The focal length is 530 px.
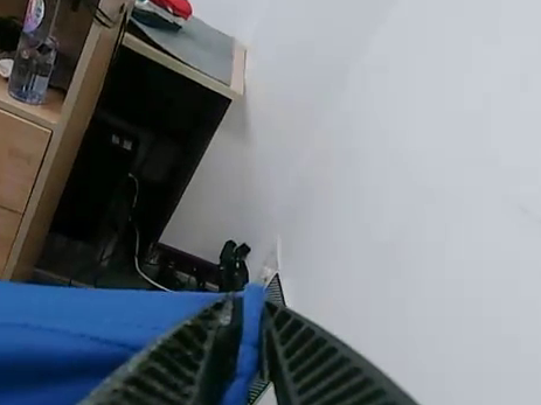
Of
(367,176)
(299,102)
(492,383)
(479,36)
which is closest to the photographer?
(492,383)

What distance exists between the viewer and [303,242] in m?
1.157

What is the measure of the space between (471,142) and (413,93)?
208mm

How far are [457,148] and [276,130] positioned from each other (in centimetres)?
61.4

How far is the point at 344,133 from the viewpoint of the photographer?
111.7 cm

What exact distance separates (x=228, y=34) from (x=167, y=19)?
202 millimetres

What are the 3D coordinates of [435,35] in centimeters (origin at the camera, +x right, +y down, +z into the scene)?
(27.5, -27.8, 88.6)

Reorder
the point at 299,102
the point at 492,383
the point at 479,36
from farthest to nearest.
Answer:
1. the point at 299,102
2. the point at 479,36
3. the point at 492,383

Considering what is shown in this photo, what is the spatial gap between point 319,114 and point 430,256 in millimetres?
577

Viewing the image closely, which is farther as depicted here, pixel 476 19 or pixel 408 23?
pixel 408 23

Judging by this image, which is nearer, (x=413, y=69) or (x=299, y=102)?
(x=413, y=69)

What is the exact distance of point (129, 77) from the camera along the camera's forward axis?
1148mm

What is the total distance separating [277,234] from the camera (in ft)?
4.336

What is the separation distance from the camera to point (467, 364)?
2.029ft

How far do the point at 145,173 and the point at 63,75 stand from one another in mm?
384

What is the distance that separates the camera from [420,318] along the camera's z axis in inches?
28.37

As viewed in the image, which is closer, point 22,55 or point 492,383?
point 492,383

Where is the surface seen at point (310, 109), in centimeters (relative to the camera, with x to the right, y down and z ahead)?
(9.3, -21.8, 123.9)

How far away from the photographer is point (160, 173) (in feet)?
4.262

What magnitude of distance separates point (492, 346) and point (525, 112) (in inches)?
11.13

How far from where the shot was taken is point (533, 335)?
1.790 feet

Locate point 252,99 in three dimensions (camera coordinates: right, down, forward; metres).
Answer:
(-0.043, -0.252, 1.312)

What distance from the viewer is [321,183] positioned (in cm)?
115.1
